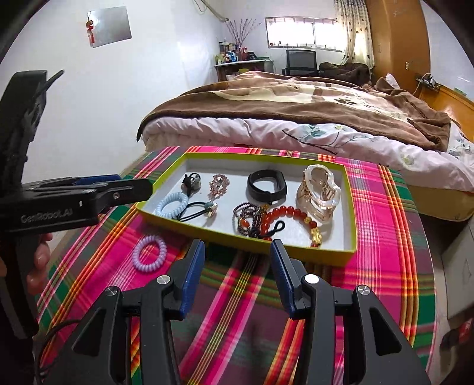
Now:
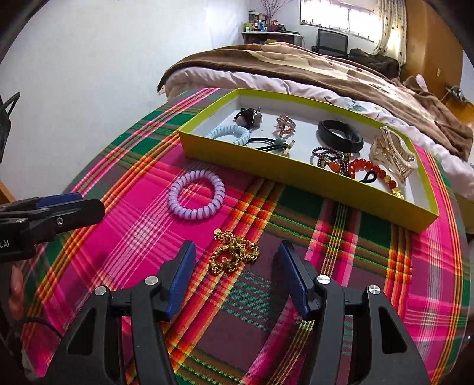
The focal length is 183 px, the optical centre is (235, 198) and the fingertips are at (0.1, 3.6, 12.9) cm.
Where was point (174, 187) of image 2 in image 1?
[136, 249]
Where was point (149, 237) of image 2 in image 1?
[123, 283]
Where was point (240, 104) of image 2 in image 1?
[189, 165]
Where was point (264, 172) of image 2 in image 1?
[191, 235]
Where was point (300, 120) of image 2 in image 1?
[235, 175]
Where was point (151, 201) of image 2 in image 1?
[124, 258]
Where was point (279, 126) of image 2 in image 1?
[211, 188]
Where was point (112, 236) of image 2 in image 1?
[101, 282]
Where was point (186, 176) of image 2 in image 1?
[143, 241]
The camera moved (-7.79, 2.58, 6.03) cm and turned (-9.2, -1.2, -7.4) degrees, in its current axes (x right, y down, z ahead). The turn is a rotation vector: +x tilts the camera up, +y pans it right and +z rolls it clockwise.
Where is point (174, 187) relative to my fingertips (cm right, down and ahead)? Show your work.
In image 1: (136, 249)
Lens distortion: too large to triangulate
Depth ≈ 16.1 cm
Right of the camera ≈ -5.6 cm
Down from the camera ≈ -1.1 cm
Offset = (right, down, depth) − fingertips = (-5.6, -1.1, 16.1) − (0.1, 3.6, 12.9) = (-5.7, -4.7, 3.2) cm
If I closed now, would that point be between the fingertips? no
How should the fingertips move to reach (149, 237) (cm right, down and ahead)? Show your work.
In image 1: (123, 283)
Lens distortion: too large to triangulate
Depth ≈ 13.8 cm
Right of the camera ≈ -7.2 cm
Down from the camera ≈ 3.2 cm
Offset = (right, down, depth) − fingertips = (-7.2, 3.2, 13.8) − (0.1, 3.6, 12.9) = (-7.3, -0.4, 0.9) cm
If I closed now, would that point be between the fingertips? no
